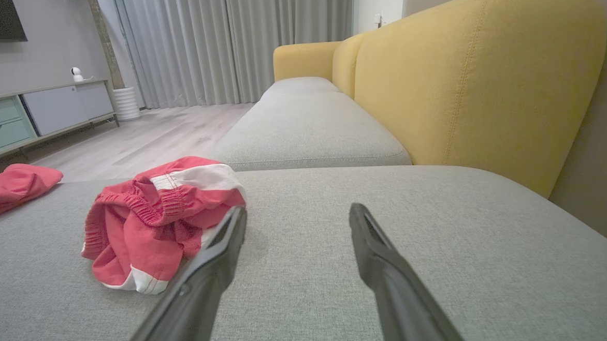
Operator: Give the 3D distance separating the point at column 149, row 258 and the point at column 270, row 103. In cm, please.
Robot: approx 108.2 cm
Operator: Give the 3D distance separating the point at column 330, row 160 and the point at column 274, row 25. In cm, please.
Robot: approx 339.4 cm
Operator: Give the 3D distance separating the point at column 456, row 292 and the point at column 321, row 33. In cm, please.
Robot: approx 378.4 cm
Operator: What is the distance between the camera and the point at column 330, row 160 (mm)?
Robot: I'd say 634 mm.
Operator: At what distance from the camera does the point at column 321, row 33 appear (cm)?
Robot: 348.8 cm or so.
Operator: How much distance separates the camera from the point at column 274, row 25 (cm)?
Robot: Close to 344.3 cm.
